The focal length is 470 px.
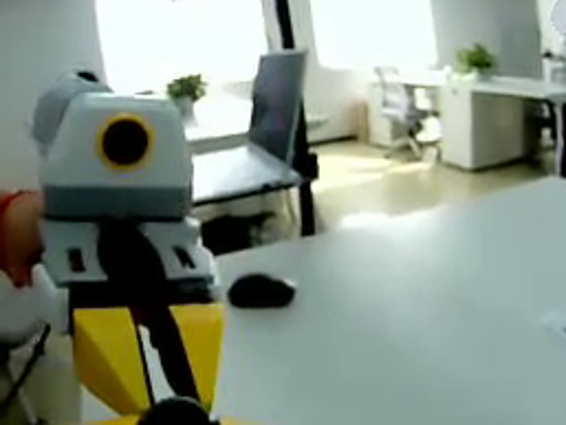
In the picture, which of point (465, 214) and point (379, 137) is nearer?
point (465, 214)

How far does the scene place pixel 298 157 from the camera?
3.480ft

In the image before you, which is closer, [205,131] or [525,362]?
[525,362]

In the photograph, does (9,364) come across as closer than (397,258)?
No

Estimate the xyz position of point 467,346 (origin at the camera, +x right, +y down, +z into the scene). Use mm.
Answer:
(240, 164, 543)

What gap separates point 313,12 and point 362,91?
1.027 meters

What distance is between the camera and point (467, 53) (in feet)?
13.882

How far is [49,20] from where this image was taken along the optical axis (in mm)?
3757

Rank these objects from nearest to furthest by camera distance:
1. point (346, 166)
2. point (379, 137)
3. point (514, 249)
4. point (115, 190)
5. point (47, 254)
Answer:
1. point (47, 254)
2. point (115, 190)
3. point (514, 249)
4. point (346, 166)
5. point (379, 137)

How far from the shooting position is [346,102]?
512.6cm

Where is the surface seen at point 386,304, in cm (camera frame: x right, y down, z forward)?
(15.1, 13.0, 65.3)

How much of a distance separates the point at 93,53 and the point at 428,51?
3804 millimetres

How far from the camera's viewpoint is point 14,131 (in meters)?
3.829

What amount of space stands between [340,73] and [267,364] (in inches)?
189.67

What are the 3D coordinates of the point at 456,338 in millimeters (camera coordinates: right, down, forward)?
(231, 158, 564)

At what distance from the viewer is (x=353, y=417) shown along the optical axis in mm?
448

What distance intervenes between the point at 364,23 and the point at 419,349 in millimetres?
5002

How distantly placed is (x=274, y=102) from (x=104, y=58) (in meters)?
3.625

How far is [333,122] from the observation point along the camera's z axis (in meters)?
5.170

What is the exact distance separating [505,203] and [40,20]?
4.272 m

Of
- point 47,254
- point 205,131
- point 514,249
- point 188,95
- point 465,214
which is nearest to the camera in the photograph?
point 47,254

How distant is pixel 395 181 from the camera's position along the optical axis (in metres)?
3.971

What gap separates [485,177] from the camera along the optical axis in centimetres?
387.1
